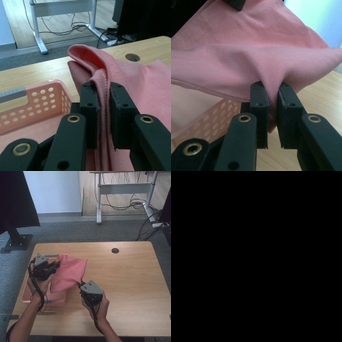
I'm trying to figure out if the spot at pixel 38,42 or the spot at pixel 140,159 is closer to the camera. Which?
the spot at pixel 140,159
I'm trying to figure out if the spot at pixel 65,13 or the spot at pixel 17,21 is closer to the camera. Which?
the spot at pixel 65,13
I'm trying to figure out if the spot at pixel 7,57 or the spot at pixel 23,126 is closer to the camera. Which?
the spot at pixel 23,126
is the spot at pixel 33,11 further away than 2.3 m from cam
Write 1 for yes and 0 for no.
0
How far do you reckon the spot at pixel 140,159 is from the spot at pixel 65,13 (m)?
1.99 m
What is the true 3D distance from the spot at pixel 33,11 to the spot at pixel 23,126 (m)?
1.63 m
